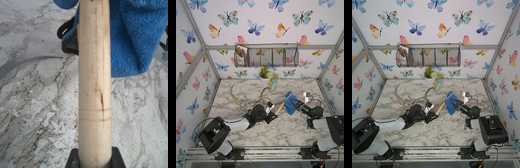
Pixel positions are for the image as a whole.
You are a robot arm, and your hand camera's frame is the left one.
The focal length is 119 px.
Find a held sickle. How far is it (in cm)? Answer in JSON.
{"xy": [94, 70], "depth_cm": 6.6}
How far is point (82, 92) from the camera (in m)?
0.067
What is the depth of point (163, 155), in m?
0.258
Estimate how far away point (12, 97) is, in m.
0.196
